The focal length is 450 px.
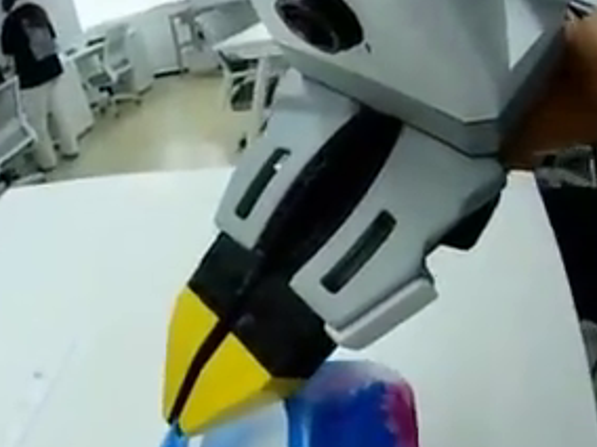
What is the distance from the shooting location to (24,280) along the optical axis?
0.616 meters

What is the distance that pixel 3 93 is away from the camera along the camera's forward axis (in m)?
2.451

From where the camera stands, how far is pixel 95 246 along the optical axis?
0.654 metres

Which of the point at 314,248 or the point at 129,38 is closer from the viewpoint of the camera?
the point at 314,248

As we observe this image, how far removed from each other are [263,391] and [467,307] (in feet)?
1.219

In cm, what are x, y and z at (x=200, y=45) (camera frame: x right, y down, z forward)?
(-109.9, -204.2, 466.4)

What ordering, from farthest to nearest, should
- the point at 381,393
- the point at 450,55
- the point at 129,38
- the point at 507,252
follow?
the point at 129,38, the point at 507,252, the point at 381,393, the point at 450,55

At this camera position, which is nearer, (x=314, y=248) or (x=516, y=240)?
(x=314, y=248)

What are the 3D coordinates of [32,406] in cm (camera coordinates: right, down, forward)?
(-30.5, 19.3, 40.5)

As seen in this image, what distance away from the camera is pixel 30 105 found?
9.652ft

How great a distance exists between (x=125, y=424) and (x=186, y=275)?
0.221 metres

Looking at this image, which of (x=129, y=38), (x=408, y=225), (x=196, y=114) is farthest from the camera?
(x=129, y=38)

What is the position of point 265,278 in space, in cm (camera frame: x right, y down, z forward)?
(-1.0, 1.6, 13.2)

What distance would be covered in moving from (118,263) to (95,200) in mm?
257

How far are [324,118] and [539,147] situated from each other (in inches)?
2.58

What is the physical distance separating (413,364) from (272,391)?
0.304m

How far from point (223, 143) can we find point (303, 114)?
2912mm

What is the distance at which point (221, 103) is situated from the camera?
373.2cm

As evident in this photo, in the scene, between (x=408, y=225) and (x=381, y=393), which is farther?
(x=381, y=393)

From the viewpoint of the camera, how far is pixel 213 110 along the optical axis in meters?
3.615

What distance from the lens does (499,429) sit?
0.317 metres

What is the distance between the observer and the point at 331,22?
0.283 feet

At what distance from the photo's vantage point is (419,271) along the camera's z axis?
10.7 centimetres
